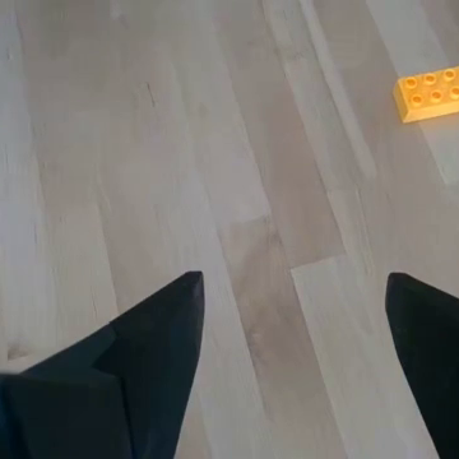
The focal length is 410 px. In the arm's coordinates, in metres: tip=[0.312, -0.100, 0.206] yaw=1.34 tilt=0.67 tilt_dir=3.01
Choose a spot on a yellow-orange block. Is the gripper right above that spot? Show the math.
Yellow-orange block: pixel (440, 93)
Going straight down, the gripper lands at: (284, 338)
Error right in the image ≈ 0.130 m
Error up in the image ≈ 0.192 m
Image right, in the arm's axes = (cos(yaw), sin(yaw)) = (cos(1.34), sin(1.34)) = (0.229, 0.973)
Image up, in the arm's axes = (-sin(yaw), cos(yaw)) = (-0.973, 0.229)
Move = error right × image right + error up × image up = 0.130 × (0.229, 0.973) + 0.192 × (-0.973, 0.229) = (-0.157, 0.170) m
Goal = tip + move = (0.312, -0.100) + (-0.157, 0.170) = (0.155, 0.070) m
Length of the move = √((-0.157)² + 0.170²) = 0.231 m
Lined up (within 0.02 m)? 0.231 ≥ 0.02, so no
